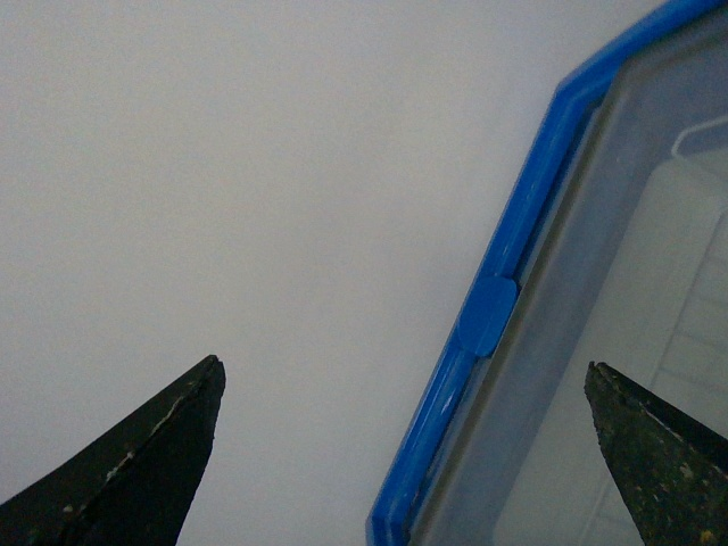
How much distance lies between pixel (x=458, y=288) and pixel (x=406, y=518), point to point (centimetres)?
22.7 cm.

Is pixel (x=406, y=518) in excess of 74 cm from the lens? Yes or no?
No.

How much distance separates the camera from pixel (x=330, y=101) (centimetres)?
44.6 cm.

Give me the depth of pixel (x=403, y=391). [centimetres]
48.1 cm.

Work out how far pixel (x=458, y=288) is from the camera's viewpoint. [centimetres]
48.0 cm.

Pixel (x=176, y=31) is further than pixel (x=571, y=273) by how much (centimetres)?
8.4 cm.

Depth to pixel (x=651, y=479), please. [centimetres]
8.0 cm.

